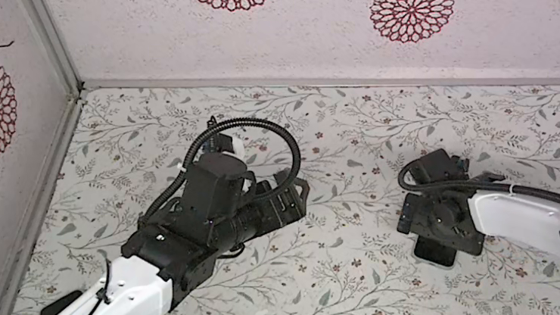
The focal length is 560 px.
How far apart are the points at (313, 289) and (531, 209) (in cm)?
43.2
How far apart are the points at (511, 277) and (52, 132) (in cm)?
96.8
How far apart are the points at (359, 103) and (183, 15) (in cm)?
40.6
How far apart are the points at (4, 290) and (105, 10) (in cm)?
55.3
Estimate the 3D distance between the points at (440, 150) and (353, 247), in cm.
27.3
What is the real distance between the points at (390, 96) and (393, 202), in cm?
27.1
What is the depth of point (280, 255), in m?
0.98
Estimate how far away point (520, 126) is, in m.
1.17
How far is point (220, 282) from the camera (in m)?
0.95
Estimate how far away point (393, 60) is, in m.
1.25
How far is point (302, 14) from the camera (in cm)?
114.5
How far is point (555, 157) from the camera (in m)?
1.11
